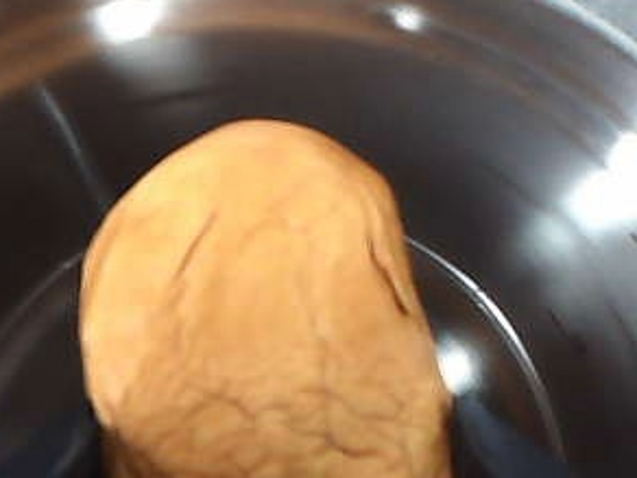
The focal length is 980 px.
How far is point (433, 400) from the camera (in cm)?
11.8
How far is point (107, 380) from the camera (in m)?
0.115
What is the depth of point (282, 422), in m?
0.113
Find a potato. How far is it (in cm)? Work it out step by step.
Position in the image: (267, 391)
Endpoints: (105, 444), (448, 410)
Size in pixels = √((448 − 105)² + (444 − 410)²) = 345 px
Real size ≈ 4.1 cm
Distance = focal length × real size ÷ size in pixels = 980 × 4.1 ÷ 345 = 11.6 cm
